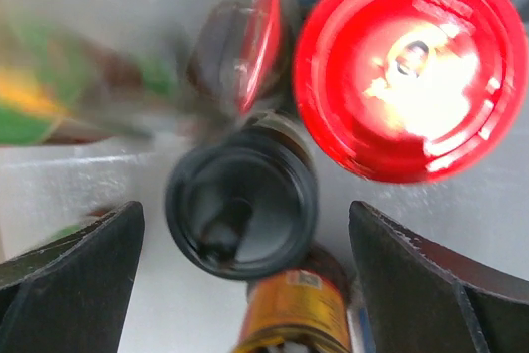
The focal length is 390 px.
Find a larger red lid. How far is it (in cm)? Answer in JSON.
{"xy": [412, 66], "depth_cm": 11.2}
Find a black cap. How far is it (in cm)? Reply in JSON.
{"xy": [242, 195], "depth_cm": 15.0}
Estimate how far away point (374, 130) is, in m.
0.117
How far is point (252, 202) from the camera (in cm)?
15.0
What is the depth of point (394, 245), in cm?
9.9
